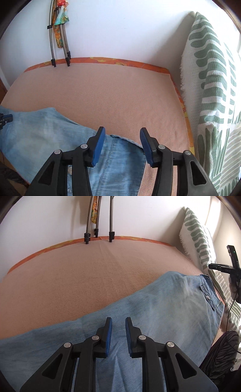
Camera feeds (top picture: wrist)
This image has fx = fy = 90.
**Let me know the depth of the surface at (78, 34). Say it as you would aloud.**
thirty-five centimetres

**So how far away from us is the surface at (71, 58) in this picture? Say it as you would aloud.**
forty-seven centimetres

**Range to the surface at (108, 48)? Say it as you would aloud.**
forty-three centimetres

**The surface at (148, 56): more than 20 centimetres from the lens or not? Write 1 for yes and 0 for no.**
1

**The surface at (123, 65) is how far from the camera? Say it as you would aloud.**
forty-two centimetres

**how far is it the surface at (108, 48) to the surface at (168, 78)
Say it as you would aloud.**
thirty-four centimetres

